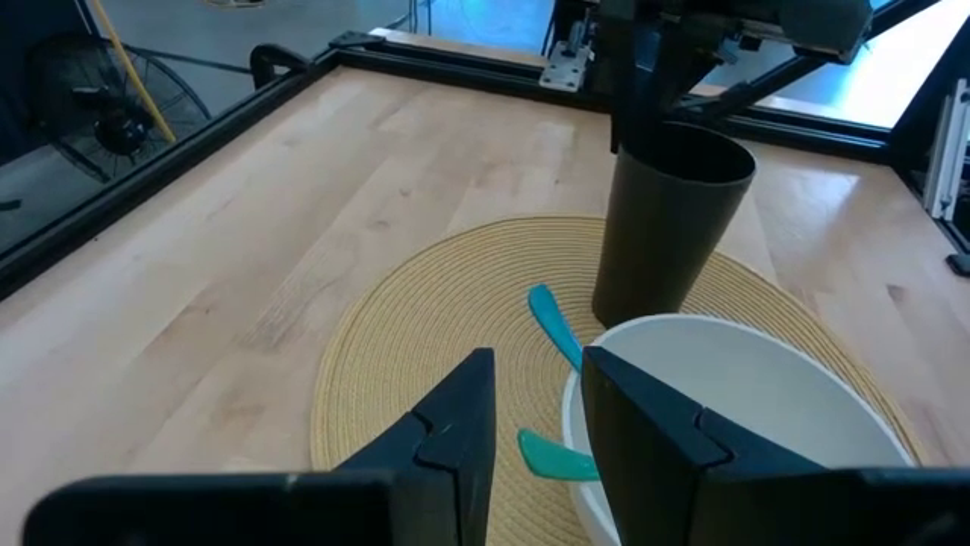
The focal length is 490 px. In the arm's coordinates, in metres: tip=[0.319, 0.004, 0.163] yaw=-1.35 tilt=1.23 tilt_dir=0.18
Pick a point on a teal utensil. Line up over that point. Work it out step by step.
Teal utensil: at (543, 305)
Where the gripper would land: below the image
Error right in the image ≈ 0.023 m
Error up in the image ≈ 0.098 m
Image right, in the arm's axes = (cos(yaw), sin(yaw)) = (cos(-1.35), sin(-1.35)) = (0.219, -0.976)
Image up, in the arm's axes = (-sin(yaw), cos(yaw)) = (0.976, 0.219)
Move = error right × image right + error up × image up = 0.023 × (0.219, -0.976) + 0.098 × (0.976, 0.219) = (0.101, -0.001) m
Goal = tip + move = (0.319, 0.004) + (0.101, -0.001) = (0.420, 0.003) m
Length of the move = √(0.101² + (-0.001)²) = 0.101 m
Lined up before moving (within 0.02 m)? 0.101 ≥ 0.02, so no
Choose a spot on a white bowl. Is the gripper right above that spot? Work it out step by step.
White bowl: at (749, 376)
Where the gripper would land: below the image
Error right in the image ≈ 0.143 m
Error up in the image ≈ 0.096 m
Image right, in the arm's axes = (cos(yaw), sin(yaw)) = (cos(-1.35), sin(-1.35)) = (0.219, -0.976)
Image up, in the arm's axes = (-sin(yaw), cos(yaw)) = (0.976, 0.219)
Move = error right × image right + error up × image up = 0.143 × (0.219, -0.976) + 0.096 × (0.976, 0.219) = (0.125, -0.119) m
Goal = tip + move = (0.319, 0.004) + (0.125, -0.119) = (0.444, -0.115) m
Length of the move = √(0.125² + (-0.119)²) = 0.173 m
Lined up (within 0.02 m)? 0.173 ≥ 0.02, so no
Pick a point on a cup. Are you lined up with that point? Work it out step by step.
Cup: at (685, 167)
Where the gripper would land: below the image
Error right in the image ≈ 0.120 m
Error up in the image ≈ 0.210 m
Image right, in the arm's axes = (cos(yaw), sin(yaw)) = (cos(-1.35), sin(-1.35)) = (0.219, -0.976)
Image up, in the arm's axes = (-sin(yaw), cos(yaw)) = (0.976, 0.219)
Move = error right × image right + error up × image up = 0.120 × (0.219, -0.976) + 0.210 × (0.976, 0.219) = (0.231, -0.071) m
Goal = tip + move = (0.319, 0.004) + (0.231, -0.071) = (0.550, -0.067) m
Length of the move = √(0.231² + (-0.071)²) = 0.242 m
Lined up (within 0.02 m)? 0.242 ≥ 0.02, so no
